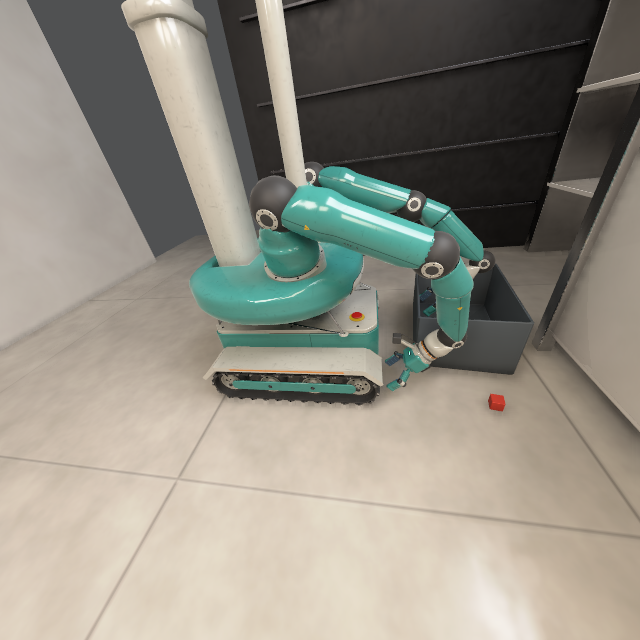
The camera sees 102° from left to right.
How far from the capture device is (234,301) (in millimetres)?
607

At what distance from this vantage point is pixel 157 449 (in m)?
0.754

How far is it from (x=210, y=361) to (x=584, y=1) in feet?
6.987

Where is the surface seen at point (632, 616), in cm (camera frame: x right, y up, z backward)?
(48.9, -46.4, -40.5)

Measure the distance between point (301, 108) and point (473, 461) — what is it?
1747mm

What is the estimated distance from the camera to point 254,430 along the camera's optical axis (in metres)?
0.765

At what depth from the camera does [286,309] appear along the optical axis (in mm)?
602

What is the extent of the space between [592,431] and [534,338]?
13.21 inches

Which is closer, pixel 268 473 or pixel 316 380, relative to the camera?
pixel 268 473

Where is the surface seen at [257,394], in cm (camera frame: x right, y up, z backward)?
(-20.9, -24.9, -86.6)

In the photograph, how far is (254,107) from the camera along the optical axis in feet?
4.713

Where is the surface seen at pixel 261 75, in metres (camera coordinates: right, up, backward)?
(-0.306, 1.280, -1.355)

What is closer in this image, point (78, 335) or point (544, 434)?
point (544, 434)

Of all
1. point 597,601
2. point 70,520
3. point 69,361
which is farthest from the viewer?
point 69,361

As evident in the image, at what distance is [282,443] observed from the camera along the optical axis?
720 millimetres

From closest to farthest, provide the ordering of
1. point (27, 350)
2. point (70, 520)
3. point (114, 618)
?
point (114, 618) → point (70, 520) → point (27, 350)

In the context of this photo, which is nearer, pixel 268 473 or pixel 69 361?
pixel 268 473

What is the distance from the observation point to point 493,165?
4.638ft

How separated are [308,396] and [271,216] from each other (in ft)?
1.834

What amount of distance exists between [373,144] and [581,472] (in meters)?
1.605

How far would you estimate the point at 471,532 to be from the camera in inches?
20.17

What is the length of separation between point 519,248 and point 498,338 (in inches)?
47.15

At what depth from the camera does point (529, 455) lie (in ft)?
2.018
